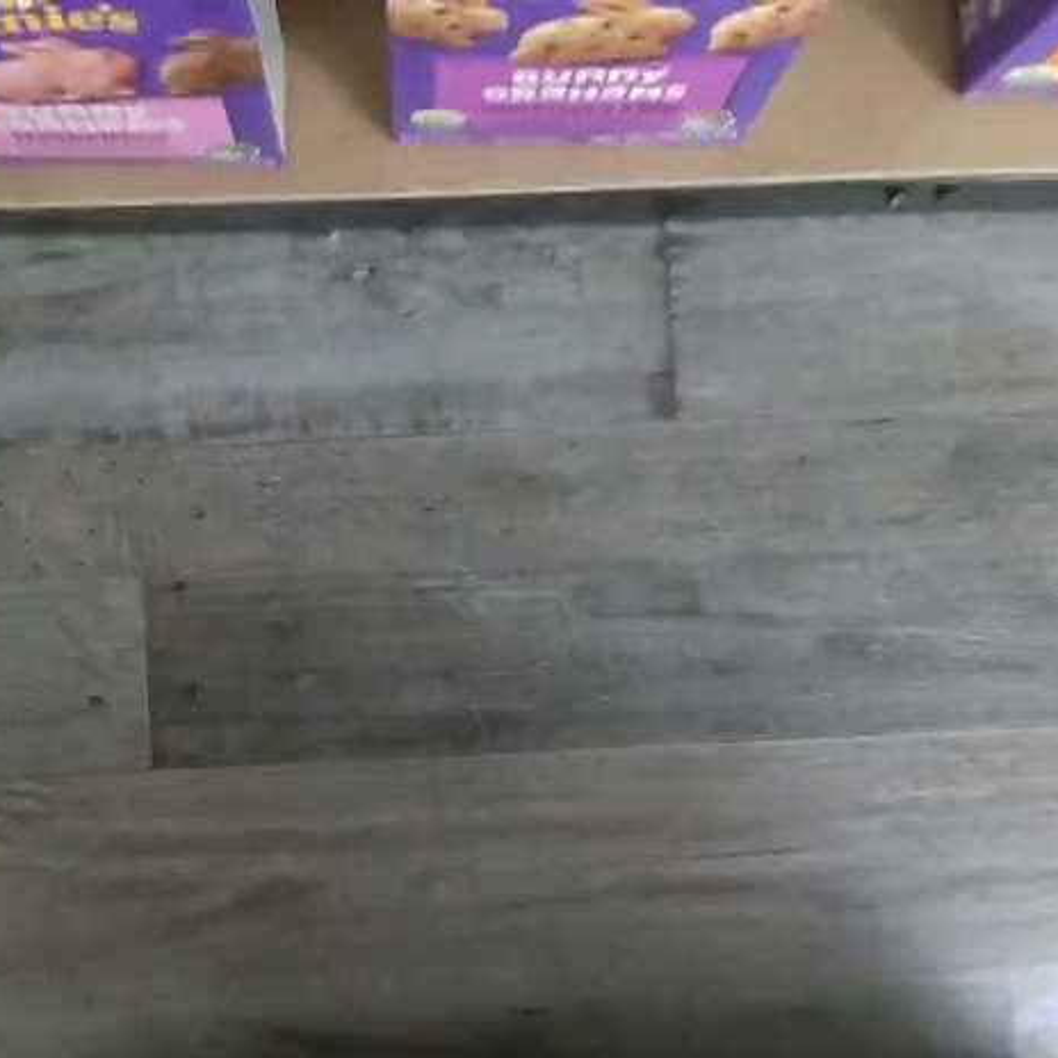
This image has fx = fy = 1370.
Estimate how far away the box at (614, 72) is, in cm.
47.4
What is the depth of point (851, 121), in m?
0.549
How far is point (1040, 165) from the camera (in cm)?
55.1
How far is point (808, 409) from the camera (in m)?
0.609
